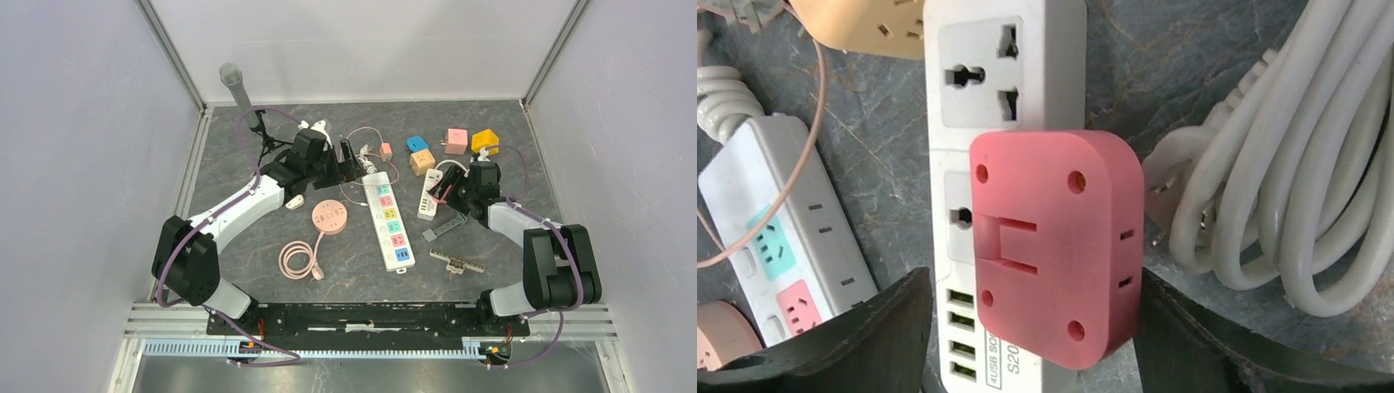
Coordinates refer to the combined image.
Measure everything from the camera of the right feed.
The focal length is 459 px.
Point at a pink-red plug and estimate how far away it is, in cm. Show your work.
Location: (1056, 248)
Edges: (1058, 131), (1058, 363)
Size in the image = 363 − 131 = 232 px
Actual size ≈ 6.1 cm
Depth = focal length × actual size / size in the image = 459 × 6.1 / 232 = 12.1 cm
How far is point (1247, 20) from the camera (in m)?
0.135
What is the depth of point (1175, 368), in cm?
10.0
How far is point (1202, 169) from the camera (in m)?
0.115
